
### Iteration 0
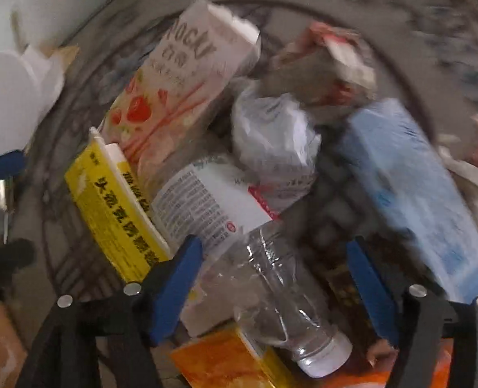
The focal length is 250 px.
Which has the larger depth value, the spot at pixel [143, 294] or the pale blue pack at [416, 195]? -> The farther one is the pale blue pack at [416, 195].
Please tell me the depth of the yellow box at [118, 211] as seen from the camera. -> Approximately 12.6 centimetres.
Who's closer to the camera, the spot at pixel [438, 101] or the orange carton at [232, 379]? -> The orange carton at [232, 379] is the nearer one.
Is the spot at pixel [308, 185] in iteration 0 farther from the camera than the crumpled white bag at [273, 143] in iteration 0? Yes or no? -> Yes
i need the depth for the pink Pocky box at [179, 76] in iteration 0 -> Maybe 14.4 centimetres.

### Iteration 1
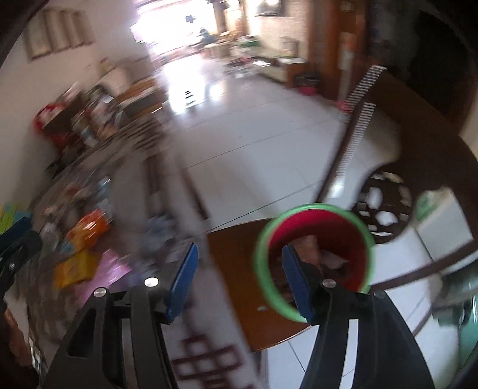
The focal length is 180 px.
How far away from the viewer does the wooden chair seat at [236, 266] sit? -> 58.9 centimetres from the camera.
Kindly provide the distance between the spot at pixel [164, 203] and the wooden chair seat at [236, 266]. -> Close to 35.6 centimetres.
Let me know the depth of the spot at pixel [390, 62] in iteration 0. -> Roughly 17.4 centimetres.
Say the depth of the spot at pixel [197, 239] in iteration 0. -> The camera is 11.7 centimetres from the spot at pixel [197, 239] in iteration 0.
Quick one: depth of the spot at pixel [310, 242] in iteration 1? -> Around 45.7 centimetres.
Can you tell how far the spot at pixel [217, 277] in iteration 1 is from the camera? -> 27.3 centimetres from the camera.
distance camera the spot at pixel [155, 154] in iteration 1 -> It's 42.8 centimetres away.
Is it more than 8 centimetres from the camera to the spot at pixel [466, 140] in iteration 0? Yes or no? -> Yes
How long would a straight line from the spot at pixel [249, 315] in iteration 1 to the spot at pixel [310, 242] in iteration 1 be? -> Straight line: 29.7 centimetres.
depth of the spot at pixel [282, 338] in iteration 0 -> The spot at pixel [282, 338] in iteration 0 sits about 12.3 centimetres away.
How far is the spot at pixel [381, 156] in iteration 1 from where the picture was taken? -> Estimated at 132.1 centimetres.
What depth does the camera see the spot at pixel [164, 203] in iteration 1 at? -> The spot at pixel [164, 203] in iteration 1 sits about 33.9 centimetres away.
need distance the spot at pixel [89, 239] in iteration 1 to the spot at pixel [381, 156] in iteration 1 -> It's about 201.9 centimetres.
